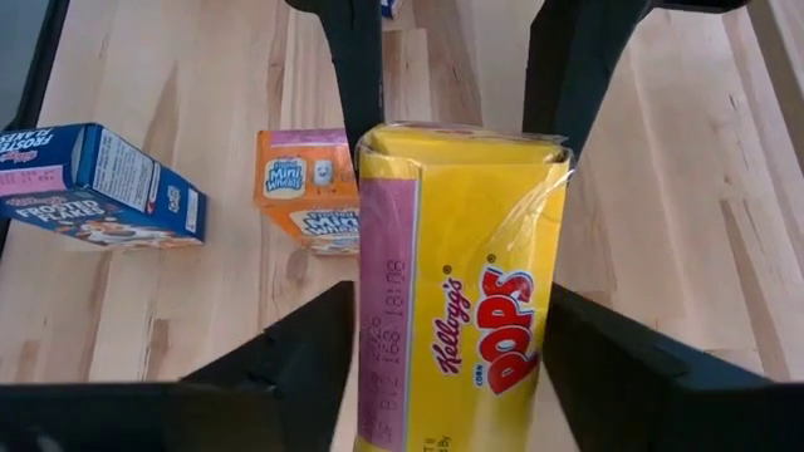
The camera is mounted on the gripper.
How far would my fingertips travel in a straight line to get to the yellow cereal box at column 461, row 183?
a) 38 millimeters b) 18 millimeters
a
Work out how much the end effector should move sideways and vertically to point at the orange box at column 305, row 187.
a) 63 millimeters to the right, 2 millimeters up b) 63 millimeters to the left, 2 millimeters up
b
How far does the hand have to reach forward to get level with the blue cereal box at column 88, row 188?
a) 717 millimeters b) 113 millimeters c) 209 millimeters d) 387 millimeters
b
Along the gripper's pointing direction, would the orange box at column 305, row 187 lie beyond a 50 millimeters advance?
a) Yes b) No
a
